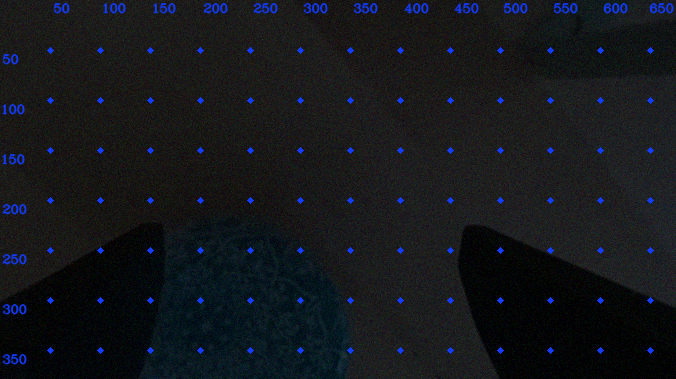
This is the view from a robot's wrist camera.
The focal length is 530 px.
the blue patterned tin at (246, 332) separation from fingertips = 2.6 centimetres
